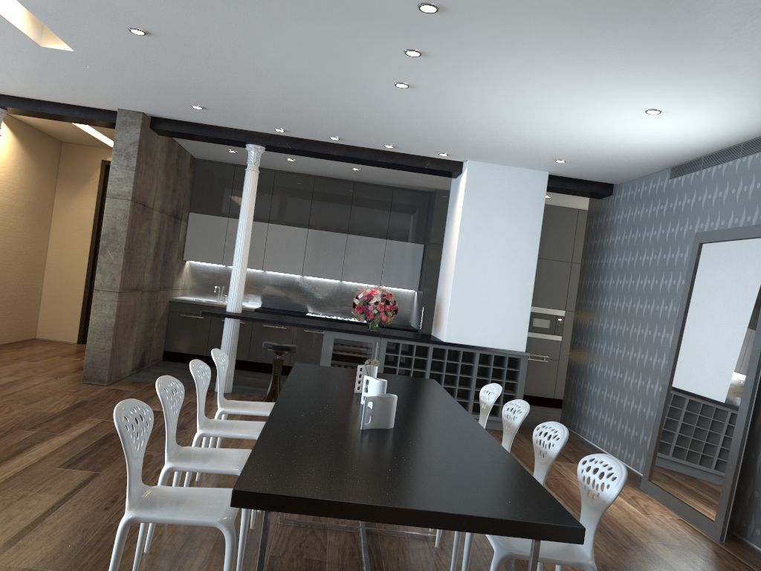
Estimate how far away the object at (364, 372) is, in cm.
444.4
